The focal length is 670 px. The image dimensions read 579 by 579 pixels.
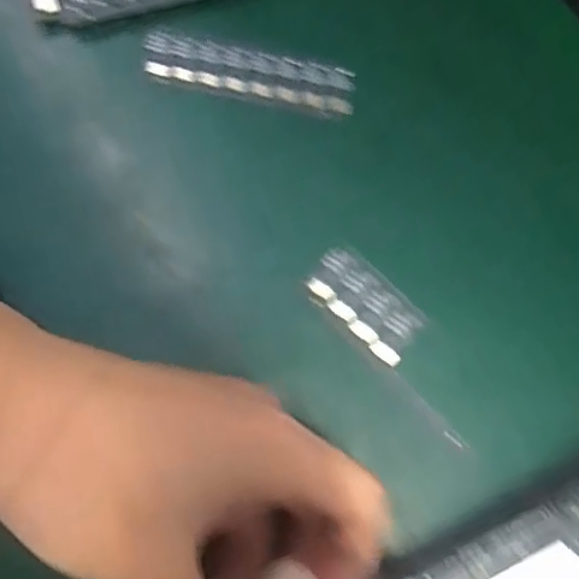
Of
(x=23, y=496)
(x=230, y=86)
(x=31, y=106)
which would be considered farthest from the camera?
(x=31, y=106)

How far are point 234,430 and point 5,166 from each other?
0.28 m

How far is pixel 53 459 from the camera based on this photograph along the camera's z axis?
0.20m

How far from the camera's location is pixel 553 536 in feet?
0.78

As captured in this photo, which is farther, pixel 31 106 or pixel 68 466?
pixel 31 106

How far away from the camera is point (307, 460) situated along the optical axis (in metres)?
0.21

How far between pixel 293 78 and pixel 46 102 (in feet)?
0.48

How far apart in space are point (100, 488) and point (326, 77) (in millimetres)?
204

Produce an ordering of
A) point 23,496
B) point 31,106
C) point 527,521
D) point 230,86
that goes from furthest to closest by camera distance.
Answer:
point 31,106, point 230,86, point 527,521, point 23,496

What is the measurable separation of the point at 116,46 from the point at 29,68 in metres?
0.05

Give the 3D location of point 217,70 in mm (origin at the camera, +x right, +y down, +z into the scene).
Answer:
(-34, -103, 311)

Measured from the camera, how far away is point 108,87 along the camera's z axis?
35.2 cm

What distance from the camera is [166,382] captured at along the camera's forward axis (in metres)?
0.21

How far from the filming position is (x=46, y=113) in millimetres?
372

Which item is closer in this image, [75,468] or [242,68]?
[75,468]

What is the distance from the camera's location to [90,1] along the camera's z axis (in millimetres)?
312

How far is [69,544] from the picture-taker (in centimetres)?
20.1

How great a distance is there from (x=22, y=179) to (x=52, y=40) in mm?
118

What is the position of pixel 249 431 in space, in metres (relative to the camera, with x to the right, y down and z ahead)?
(-0.012, 0.043, 0.206)

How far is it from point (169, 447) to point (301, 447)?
0.132ft

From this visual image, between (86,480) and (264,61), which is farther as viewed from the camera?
(264,61)

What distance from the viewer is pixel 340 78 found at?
1.011 feet

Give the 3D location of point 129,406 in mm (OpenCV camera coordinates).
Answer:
(-48, 35, 202)
